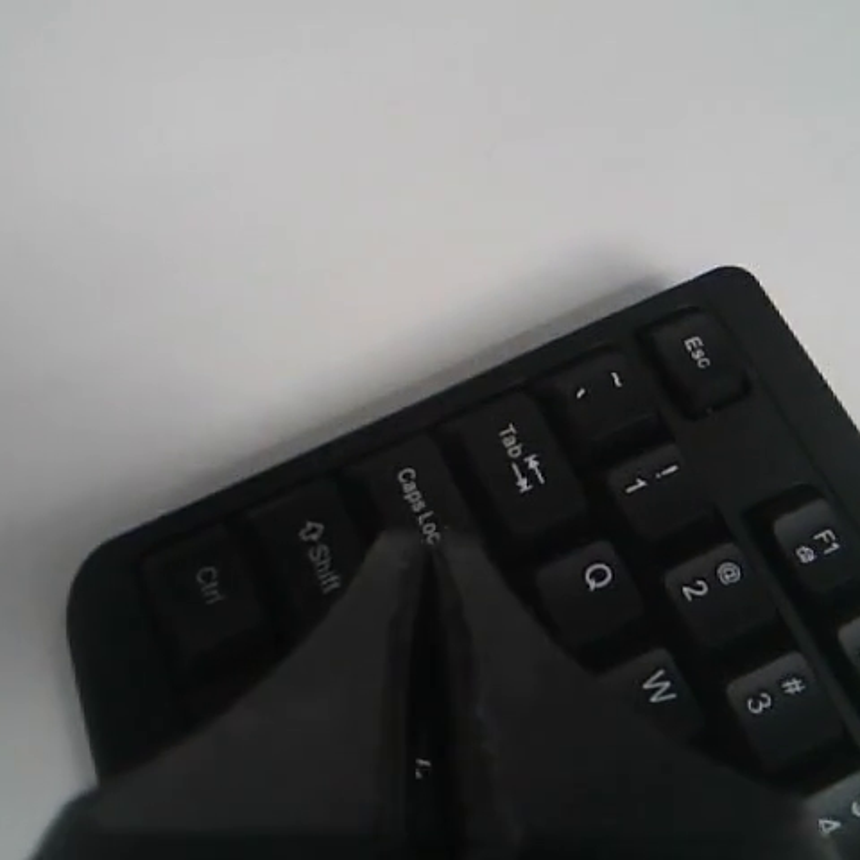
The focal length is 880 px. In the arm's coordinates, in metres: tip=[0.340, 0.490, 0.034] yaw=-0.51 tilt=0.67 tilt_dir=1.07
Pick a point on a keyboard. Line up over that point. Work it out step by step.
Keyboard: at (660, 473)
Going straight down, the gripper lands at: (418, 652)
Gap right in the image ≈ 0.041 m
Gap up in the image ≈ 0.030 m
Image right, in the arm's axes = (cos(yaw), sin(yaw)) = (cos(-0.51), sin(-0.51)) = (0.873, -0.488)
Image up, in the arm's axes = (-sin(yaw), cos(yaw)) = (0.488, 0.873)
Move = gap right · image right + gap up · image up = 0.041 · (0.873, -0.488) + 0.030 · (0.488, 0.873) = (0.050, 0.006) m
Target = tip + move = (0.340, 0.490) + (0.050, 0.006) = (0.390, 0.496) m
Length of the move = √(0.050² + 0.006²) = 0.050 m
Lined up already (within 0.02 m)? 0.050 ≥ 0.02, so no
